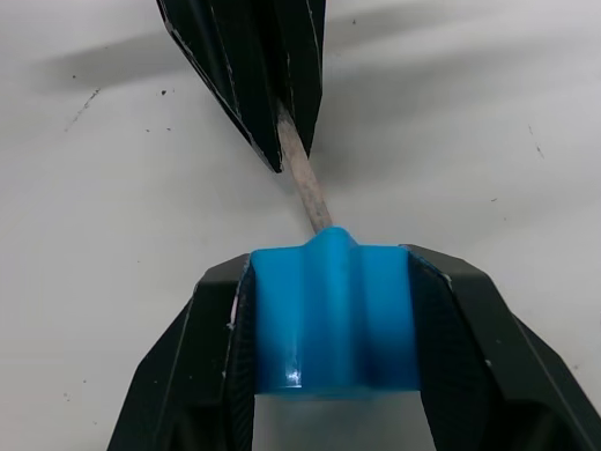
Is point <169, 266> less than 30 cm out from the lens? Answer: Yep.
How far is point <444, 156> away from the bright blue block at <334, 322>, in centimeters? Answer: Straight line: 7.0 cm.
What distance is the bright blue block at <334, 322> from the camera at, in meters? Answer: 0.081 m, roughly.
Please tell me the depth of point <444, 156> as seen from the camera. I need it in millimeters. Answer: I'd estimate 130 mm.
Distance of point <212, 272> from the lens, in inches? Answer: Depth: 3.3 in.
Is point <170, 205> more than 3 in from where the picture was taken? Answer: Yep.
